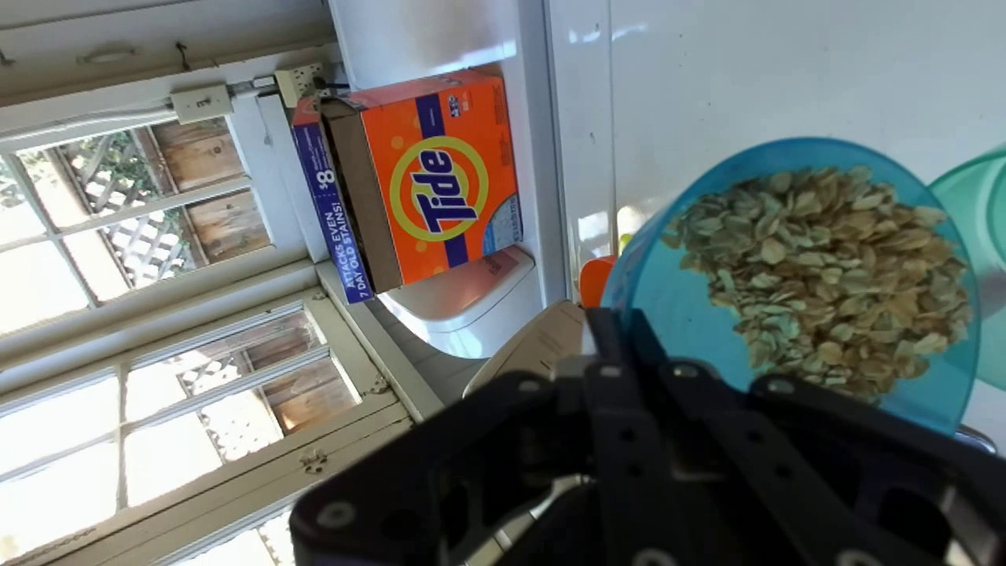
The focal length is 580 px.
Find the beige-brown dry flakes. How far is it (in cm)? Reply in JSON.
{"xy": [833, 283], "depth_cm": 17.7}
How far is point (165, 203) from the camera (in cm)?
154.5
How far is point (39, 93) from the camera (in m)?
1.15
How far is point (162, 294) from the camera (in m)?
1.37
